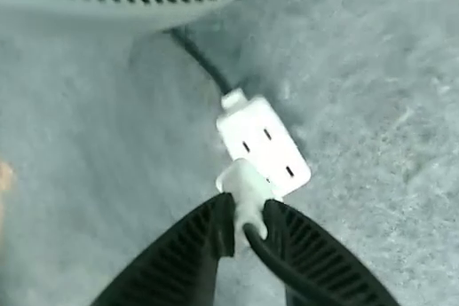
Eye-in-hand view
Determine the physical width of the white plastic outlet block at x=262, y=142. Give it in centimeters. about 3.1 centimeters
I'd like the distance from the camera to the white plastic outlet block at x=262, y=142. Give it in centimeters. about 20.1 centimeters
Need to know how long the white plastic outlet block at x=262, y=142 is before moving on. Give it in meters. about 0.060 meters
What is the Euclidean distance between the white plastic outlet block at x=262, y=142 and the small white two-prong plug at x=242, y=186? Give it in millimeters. about 67 millimeters
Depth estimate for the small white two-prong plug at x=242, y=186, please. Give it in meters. about 0.135 meters
